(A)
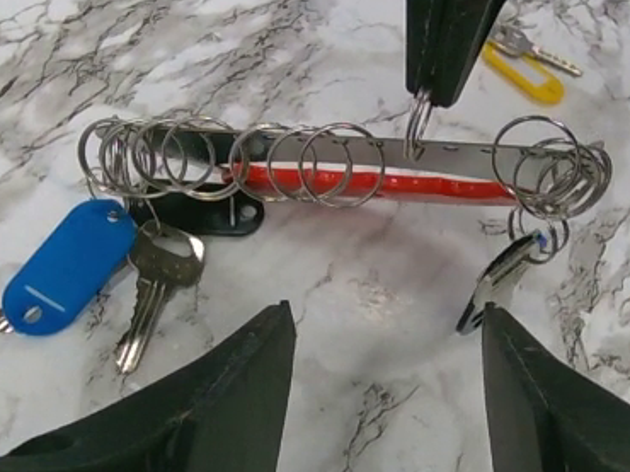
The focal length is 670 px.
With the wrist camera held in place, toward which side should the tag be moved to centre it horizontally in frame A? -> Left
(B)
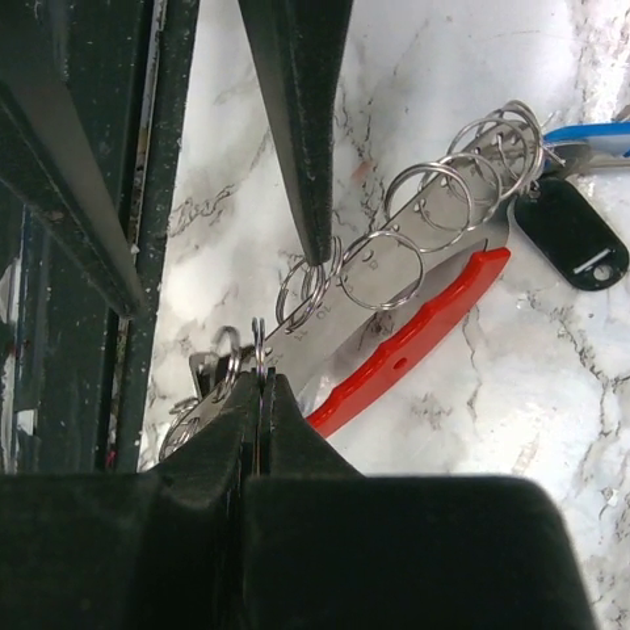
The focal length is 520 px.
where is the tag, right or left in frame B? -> Right
